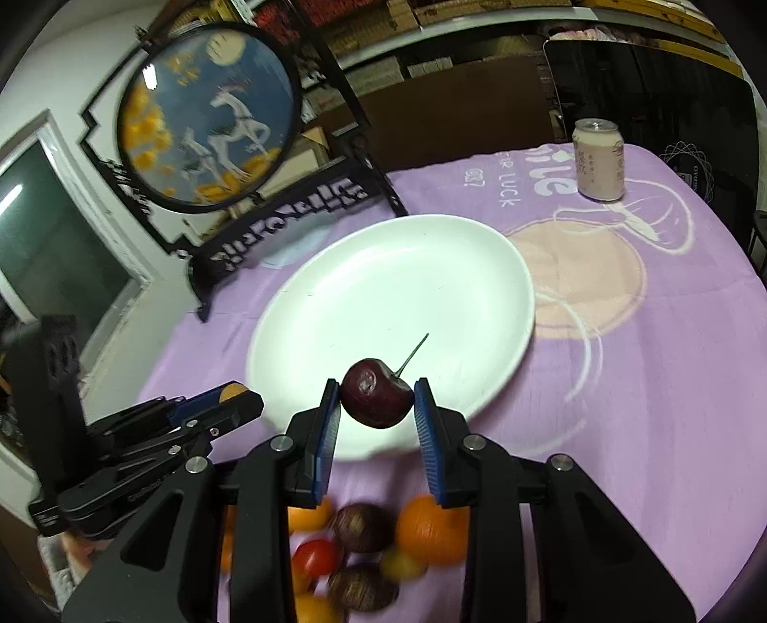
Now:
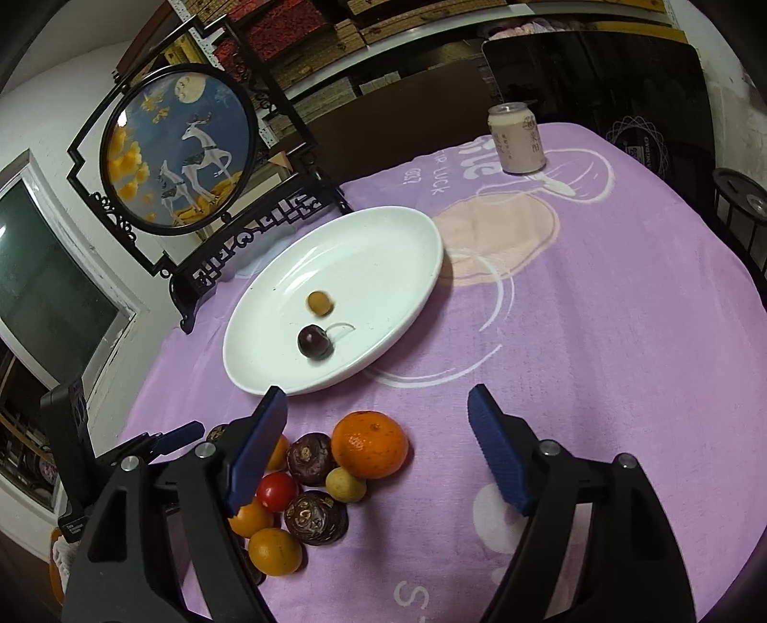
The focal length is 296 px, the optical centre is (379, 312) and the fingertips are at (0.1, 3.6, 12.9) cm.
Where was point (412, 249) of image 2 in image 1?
[488, 278]
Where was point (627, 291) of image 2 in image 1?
[706, 374]
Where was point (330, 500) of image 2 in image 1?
[381, 576]
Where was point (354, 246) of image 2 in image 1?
[411, 256]
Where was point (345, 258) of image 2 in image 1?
[400, 269]
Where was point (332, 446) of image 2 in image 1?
[395, 531]
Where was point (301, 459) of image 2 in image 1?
[349, 532]
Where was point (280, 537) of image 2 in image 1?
[322, 609]
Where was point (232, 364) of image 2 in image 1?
[259, 379]
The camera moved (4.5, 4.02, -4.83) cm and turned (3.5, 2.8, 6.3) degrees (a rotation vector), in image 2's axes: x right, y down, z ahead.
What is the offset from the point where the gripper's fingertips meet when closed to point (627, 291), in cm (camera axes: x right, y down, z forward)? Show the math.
Same point in image 1: (706, 374)
Lens distortion: too large to triangulate
Depth by eye ≈ 16.0 cm
Right of the camera ≈ 18.2 cm
Down from the camera ≈ -1.5 cm
Offset = (right, down, depth) - fingertips = (18.2, -1.5, 16.0) - (0.1, 3.6, 12.9) = (18.1, -5.1, 3.1) cm
Between the fingers? no
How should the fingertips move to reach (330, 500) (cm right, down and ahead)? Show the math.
Same point in image 1: (381, 576)
Lens distortion: too large to triangulate
Depth by eye ≈ 15.8 cm
Right of the camera ≈ -3.1 cm
Down from the camera ≈ 11.9 cm
Offset = (right, down, depth) - fingertips = (-3.1, 11.9, 15.8) - (0.1, 3.6, 12.9) = (-3.2, 8.3, 2.9) cm
Between the fingers? no
